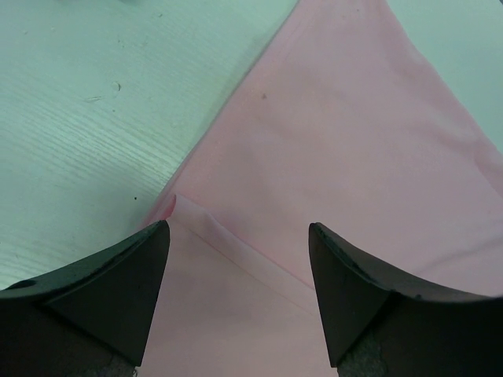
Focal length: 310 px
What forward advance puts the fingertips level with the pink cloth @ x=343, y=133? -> About 119 mm.
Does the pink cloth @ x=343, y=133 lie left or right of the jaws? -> Right.
